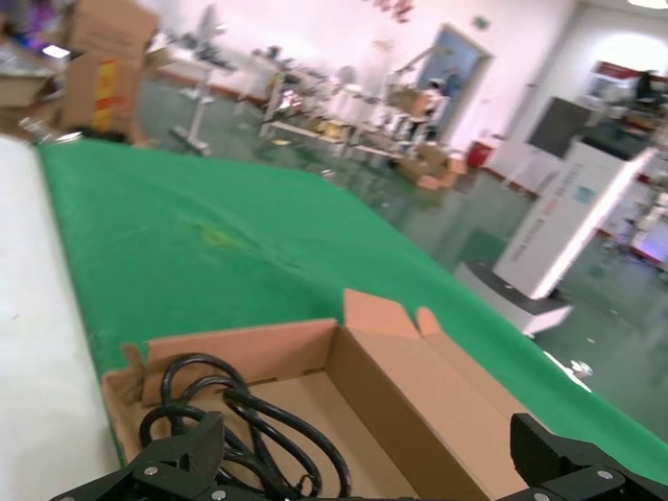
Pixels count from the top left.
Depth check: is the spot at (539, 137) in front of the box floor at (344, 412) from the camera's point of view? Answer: no
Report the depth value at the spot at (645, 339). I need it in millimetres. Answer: 2977
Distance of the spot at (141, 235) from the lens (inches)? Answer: 19.0
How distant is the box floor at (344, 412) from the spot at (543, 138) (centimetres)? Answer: 621.3
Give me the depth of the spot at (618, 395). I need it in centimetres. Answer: 217.8
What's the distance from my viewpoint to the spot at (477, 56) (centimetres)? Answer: 543.4
